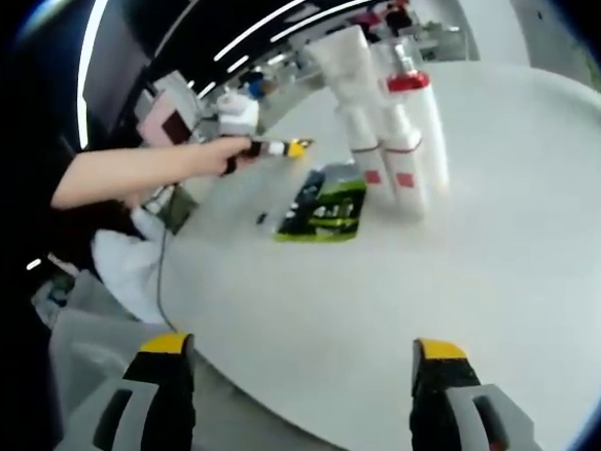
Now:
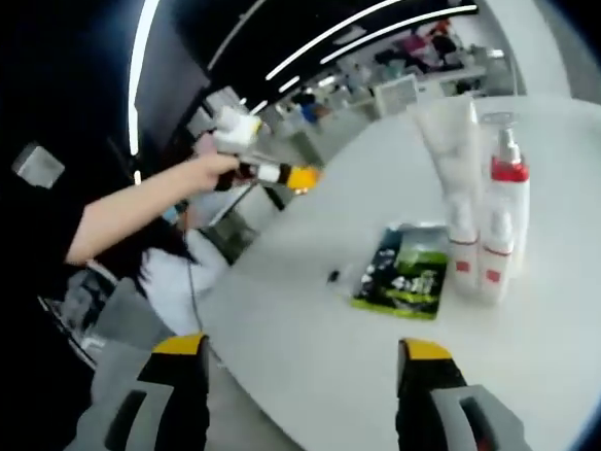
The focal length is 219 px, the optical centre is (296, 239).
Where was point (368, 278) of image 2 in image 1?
[292, 213]
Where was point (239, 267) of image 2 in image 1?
[181, 232]
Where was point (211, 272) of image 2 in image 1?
[159, 246]
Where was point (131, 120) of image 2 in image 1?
[80, 112]
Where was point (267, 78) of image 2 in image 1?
[214, 59]
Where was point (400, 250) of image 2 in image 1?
[323, 185]
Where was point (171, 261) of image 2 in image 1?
[121, 241]
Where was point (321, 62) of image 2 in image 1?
[271, 40]
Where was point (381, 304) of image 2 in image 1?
[303, 233]
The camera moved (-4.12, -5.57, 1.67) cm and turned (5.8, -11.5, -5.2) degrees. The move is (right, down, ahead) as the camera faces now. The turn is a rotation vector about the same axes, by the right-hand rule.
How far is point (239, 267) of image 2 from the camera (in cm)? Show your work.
In image 1: (181, 232)
Lens distortion: too large to triangulate
Depth by eye ≈ 55.7 cm
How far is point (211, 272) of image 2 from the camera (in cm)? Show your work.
In image 1: (159, 246)
Lens distortion: too large to triangulate
Depth by eye ≈ 65.1 cm
